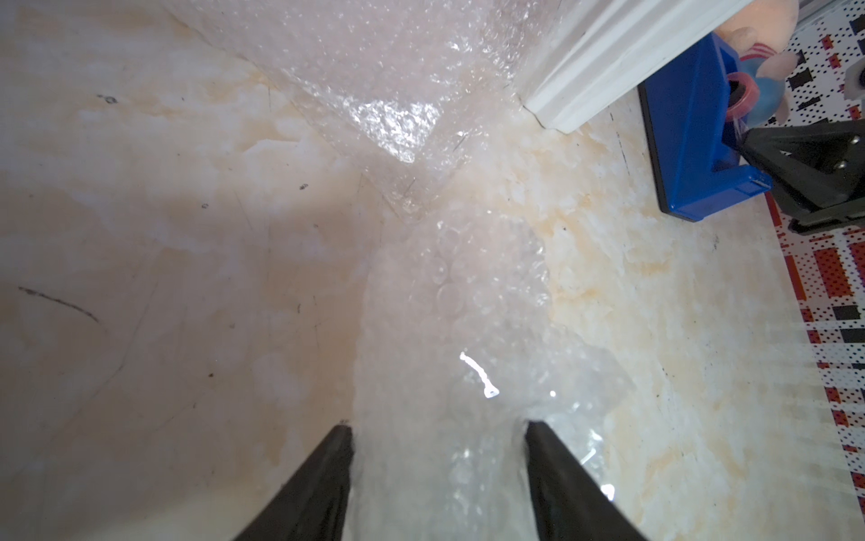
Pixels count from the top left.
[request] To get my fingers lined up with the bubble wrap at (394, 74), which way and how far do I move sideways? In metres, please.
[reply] 0.021 meters left
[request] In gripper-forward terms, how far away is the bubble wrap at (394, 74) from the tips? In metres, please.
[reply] 0.118 meters
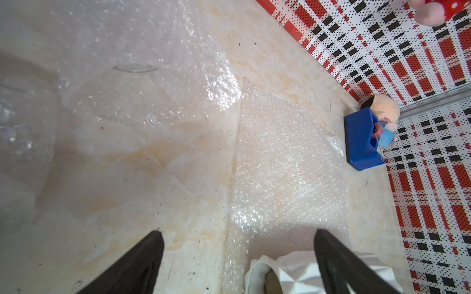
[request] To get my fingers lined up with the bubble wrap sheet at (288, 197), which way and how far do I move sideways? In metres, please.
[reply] 0.085 meters right
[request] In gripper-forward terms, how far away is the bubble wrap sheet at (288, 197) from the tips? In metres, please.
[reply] 0.145 meters
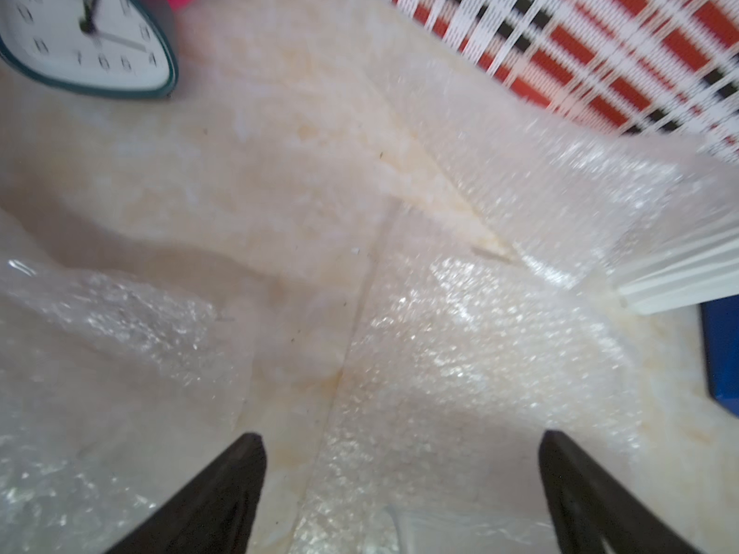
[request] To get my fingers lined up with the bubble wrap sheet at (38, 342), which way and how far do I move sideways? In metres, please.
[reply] 0.146 meters left
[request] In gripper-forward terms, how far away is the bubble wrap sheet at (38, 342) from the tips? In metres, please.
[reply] 0.039 meters
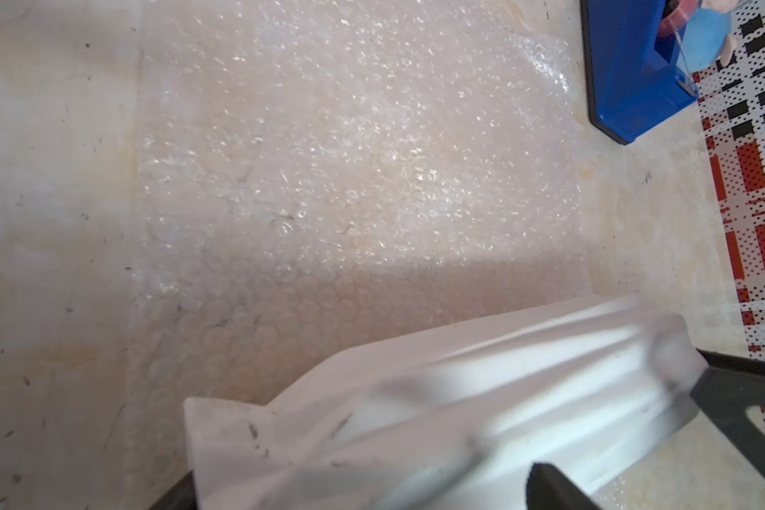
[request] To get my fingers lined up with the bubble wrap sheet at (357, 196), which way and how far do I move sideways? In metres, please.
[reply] 0.007 meters left
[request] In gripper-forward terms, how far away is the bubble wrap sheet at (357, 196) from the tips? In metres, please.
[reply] 0.125 meters
